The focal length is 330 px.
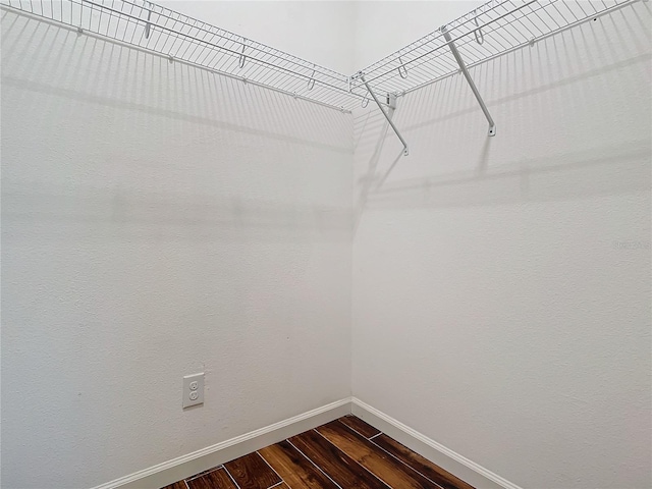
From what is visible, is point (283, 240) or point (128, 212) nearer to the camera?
point (128, 212)

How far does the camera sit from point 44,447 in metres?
1.00

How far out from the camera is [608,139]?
909 millimetres

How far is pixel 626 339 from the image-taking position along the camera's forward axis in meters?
0.88

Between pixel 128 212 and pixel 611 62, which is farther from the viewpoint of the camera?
pixel 128 212

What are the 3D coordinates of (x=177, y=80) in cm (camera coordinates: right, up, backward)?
(-54, 60, -121)

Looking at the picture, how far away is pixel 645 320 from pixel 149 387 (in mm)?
1510

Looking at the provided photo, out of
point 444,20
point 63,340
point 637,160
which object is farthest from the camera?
point 444,20

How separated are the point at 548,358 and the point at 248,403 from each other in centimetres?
113

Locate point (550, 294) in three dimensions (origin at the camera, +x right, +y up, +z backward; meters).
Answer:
(0.69, -0.15, -1.01)

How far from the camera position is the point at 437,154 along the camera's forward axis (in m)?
1.33

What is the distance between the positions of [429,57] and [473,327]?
1092 millimetres

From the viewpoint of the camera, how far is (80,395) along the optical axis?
3.44 feet

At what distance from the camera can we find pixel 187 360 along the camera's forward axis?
4.06 feet

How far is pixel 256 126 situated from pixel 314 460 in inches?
55.3

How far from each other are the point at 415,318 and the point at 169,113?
125 cm

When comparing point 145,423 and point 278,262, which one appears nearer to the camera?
point 145,423

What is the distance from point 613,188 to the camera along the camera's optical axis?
2.95 ft

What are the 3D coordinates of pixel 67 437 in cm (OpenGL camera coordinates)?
(-81, -60, -103)

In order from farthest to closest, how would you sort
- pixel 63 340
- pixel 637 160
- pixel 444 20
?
1. pixel 444 20
2. pixel 63 340
3. pixel 637 160

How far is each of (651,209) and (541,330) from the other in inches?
17.2

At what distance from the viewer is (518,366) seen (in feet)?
3.57

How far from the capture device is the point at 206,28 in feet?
4.17
